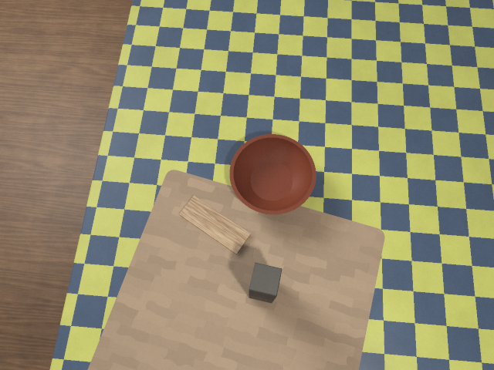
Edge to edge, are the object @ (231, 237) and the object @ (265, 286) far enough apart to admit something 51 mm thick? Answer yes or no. no
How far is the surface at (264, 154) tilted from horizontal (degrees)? 44
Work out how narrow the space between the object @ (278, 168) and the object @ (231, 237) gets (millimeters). 29
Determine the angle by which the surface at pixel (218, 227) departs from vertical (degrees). 90
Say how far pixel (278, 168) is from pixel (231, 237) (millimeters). 103
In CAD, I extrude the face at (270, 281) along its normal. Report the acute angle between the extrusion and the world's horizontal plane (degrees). 90
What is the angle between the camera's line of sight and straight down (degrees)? 20
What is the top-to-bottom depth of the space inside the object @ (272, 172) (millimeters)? 26
